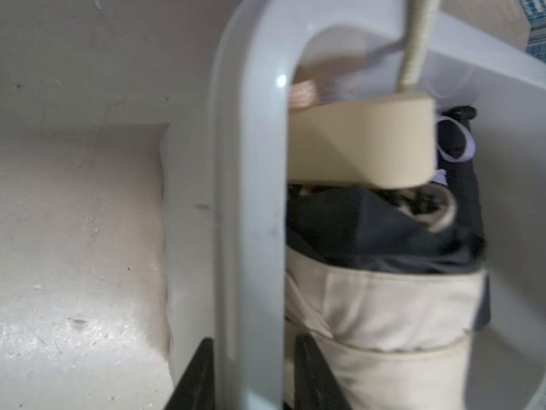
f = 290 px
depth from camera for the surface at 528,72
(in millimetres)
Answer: Around 145 millimetres
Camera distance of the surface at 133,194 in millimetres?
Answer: Around 175 millimetres
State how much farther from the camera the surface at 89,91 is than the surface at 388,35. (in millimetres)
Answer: Around 75 millimetres
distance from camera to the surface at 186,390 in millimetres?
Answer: Around 63 millimetres
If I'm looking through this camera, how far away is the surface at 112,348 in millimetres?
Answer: Around 182 millimetres
